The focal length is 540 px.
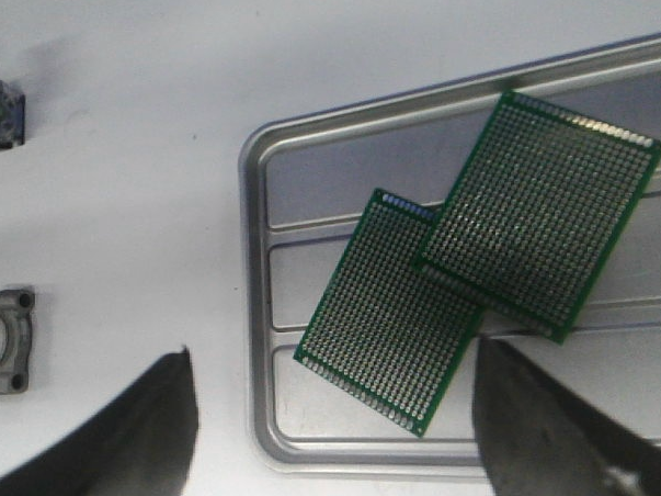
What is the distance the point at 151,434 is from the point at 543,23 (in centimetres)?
21.0

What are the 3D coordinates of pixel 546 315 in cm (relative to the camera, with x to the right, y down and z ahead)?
(7.7, 2.4, 19.6)

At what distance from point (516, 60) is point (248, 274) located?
0.143 meters

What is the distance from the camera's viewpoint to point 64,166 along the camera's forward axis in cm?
29.4

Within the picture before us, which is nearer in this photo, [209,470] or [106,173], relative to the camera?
[209,470]

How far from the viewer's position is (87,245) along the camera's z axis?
0.918ft

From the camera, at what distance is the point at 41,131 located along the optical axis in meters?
0.305

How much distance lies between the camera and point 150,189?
272mm

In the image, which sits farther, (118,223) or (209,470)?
(118,223)

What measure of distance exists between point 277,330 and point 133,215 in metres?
0.102

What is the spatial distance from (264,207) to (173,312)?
6.7 centimetres

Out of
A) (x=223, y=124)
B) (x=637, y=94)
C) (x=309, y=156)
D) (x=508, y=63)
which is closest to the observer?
(x=637, y=94)

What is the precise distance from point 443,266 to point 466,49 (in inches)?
3.62

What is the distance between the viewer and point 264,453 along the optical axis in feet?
0.745

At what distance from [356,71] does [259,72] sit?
50 mm

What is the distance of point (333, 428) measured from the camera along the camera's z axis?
8.55 inches

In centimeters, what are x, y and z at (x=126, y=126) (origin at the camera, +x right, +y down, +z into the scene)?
(-10.8, -6.4, 28.4)

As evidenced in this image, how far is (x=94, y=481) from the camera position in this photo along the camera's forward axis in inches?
2.78

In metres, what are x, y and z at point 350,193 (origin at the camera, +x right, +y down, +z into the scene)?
(0.008, -0.023, 0.232)

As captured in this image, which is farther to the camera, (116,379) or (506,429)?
(116,379)

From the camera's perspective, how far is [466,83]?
0.216m

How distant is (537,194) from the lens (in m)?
0.205

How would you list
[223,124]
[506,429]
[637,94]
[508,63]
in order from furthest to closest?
[223,124] > [508,63] > [637,94] > [506,429]
